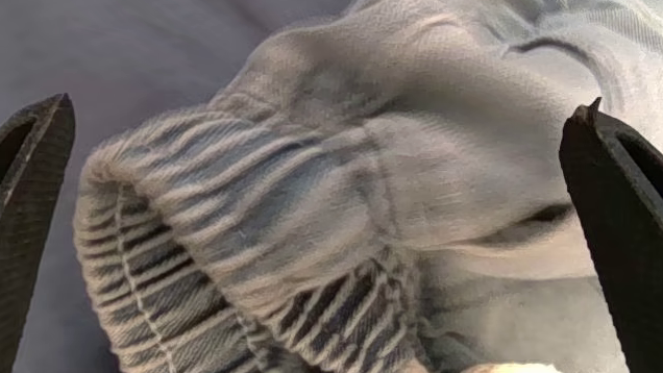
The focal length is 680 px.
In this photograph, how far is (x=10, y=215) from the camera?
0.085 m

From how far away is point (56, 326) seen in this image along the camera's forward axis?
191 millimetres

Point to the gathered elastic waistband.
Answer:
[222,279]

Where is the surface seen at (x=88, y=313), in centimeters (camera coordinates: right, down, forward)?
(-7.3, 3.8, 19.7)

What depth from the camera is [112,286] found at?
167 millimetres

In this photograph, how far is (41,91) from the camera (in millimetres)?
197

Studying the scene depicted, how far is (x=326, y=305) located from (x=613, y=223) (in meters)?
0.082

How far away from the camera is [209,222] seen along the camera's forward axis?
157 millimetres

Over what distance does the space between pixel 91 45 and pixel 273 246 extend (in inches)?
3.94

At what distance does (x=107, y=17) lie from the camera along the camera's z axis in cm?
21.4

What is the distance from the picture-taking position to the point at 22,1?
0.197 meters

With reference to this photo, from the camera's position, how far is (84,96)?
206 mm

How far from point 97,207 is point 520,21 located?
0.728ft

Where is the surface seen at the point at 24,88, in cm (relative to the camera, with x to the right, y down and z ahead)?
(-9.2, -2.9, 19.4)

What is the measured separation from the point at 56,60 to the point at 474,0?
184mm
